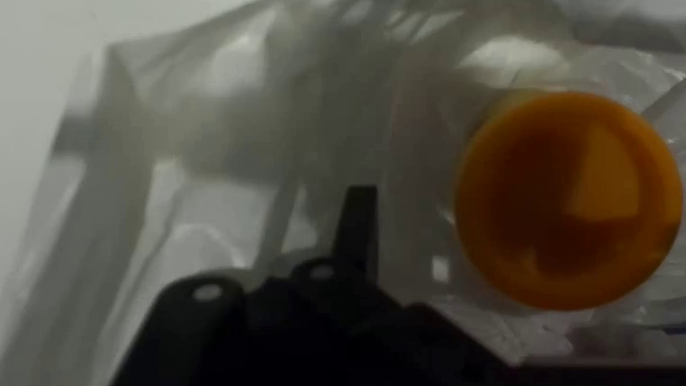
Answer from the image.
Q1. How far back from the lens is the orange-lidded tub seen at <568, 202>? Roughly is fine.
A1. 148 millimetres.

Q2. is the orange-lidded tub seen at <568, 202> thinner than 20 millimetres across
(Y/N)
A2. N.

